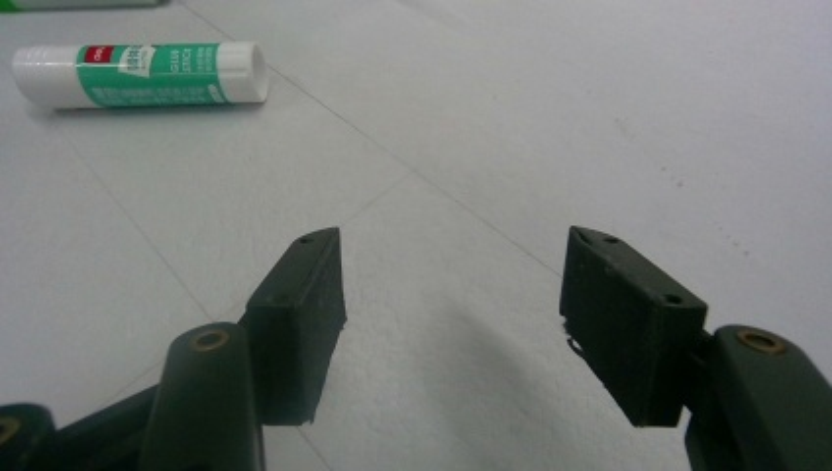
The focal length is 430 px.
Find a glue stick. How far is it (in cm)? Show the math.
Position in the image: (152, 73)
Opposite edges: (139, 46), (140, 104)
Apparent size = √((140 - 139)² + (104 - 46)²) = 58 px
True size ≈ 2.3 cm
Distance = focal length × true size / apparent size = 430 × 2.3 / 58 = 17.1 cm
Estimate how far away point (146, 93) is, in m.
0.18
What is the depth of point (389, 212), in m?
0.16
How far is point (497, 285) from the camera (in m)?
0.14
